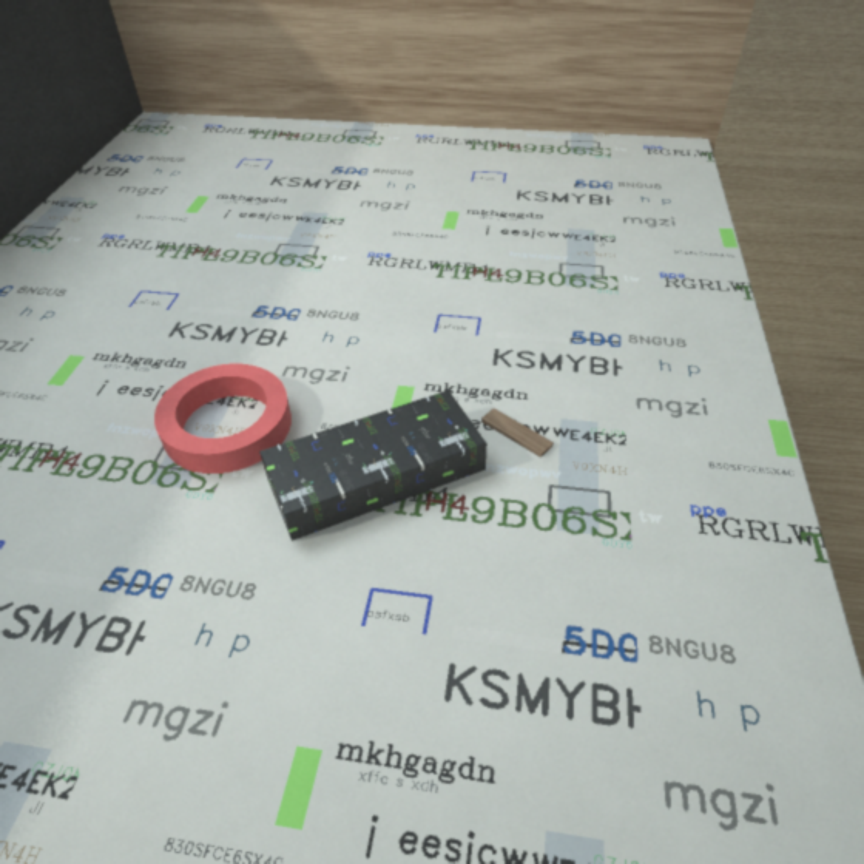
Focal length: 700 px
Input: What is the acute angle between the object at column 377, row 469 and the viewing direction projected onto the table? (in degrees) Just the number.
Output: 66
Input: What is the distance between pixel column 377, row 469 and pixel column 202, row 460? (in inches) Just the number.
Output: 6
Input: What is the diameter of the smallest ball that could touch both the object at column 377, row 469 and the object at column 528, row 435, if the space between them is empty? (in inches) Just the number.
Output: 1
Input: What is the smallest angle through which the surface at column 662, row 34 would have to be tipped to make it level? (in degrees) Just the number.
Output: 90
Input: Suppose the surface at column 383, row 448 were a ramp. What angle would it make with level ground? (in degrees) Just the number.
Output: 0
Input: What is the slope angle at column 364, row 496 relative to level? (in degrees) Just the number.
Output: 89
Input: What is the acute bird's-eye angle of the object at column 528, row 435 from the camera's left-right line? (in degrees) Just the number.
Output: 42
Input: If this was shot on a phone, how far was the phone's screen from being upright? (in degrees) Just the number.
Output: 46
